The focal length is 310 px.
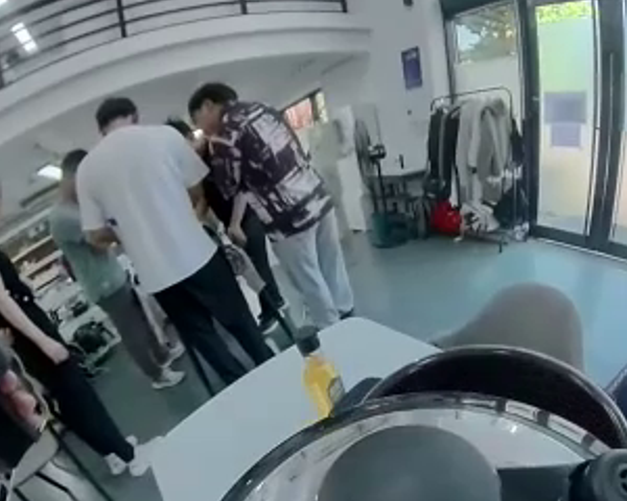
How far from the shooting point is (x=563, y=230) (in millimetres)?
2925

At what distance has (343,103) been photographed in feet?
18.277

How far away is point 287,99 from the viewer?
632.1 cm

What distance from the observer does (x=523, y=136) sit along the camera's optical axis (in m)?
3.113

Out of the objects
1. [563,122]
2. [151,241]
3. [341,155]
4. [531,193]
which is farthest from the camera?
[341,155]

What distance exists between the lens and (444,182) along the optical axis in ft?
12.569

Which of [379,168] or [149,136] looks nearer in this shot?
[149,136]

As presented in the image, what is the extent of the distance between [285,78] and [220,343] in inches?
206.85

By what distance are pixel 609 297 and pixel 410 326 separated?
5.563ft

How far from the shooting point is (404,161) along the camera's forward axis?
4672 millimetres

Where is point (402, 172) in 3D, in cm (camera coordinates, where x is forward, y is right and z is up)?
(456.8, 120.4, 115.7)

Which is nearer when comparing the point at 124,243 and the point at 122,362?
the point at 124,243

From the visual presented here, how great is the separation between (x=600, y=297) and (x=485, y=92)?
250.2cm

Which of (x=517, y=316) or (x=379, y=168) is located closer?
(x=517, y=316)

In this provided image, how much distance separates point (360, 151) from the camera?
4613 millimetres

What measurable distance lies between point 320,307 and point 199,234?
90.3 cm

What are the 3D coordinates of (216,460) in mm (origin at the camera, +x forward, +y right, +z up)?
(545, -217, -390)

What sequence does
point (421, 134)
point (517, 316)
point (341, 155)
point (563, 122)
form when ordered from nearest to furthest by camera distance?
point (517, 316) → point (563, 122) → point (421, 134) → point (341, 155)

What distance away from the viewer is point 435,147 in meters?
3.657

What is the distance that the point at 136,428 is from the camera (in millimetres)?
2047

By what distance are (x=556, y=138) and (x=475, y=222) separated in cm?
130.9

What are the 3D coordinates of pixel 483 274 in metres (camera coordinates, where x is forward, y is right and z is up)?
(2.765, 1.597, -0.156)

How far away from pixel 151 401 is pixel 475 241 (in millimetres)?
3766
